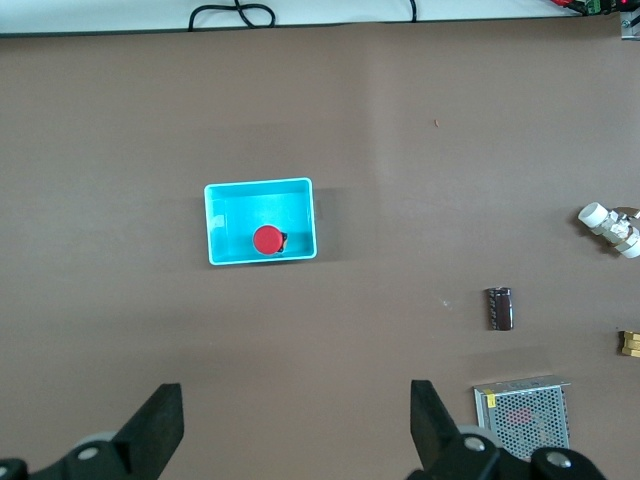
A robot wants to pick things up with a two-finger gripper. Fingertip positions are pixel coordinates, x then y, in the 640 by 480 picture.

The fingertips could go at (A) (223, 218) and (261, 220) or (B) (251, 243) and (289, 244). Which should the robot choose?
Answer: B

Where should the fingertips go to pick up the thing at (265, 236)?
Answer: [[267, 261], [273, 219]]

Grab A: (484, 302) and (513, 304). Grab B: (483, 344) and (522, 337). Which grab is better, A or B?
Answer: A

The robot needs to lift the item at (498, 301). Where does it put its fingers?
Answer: [[499, 279], [500, 337]]

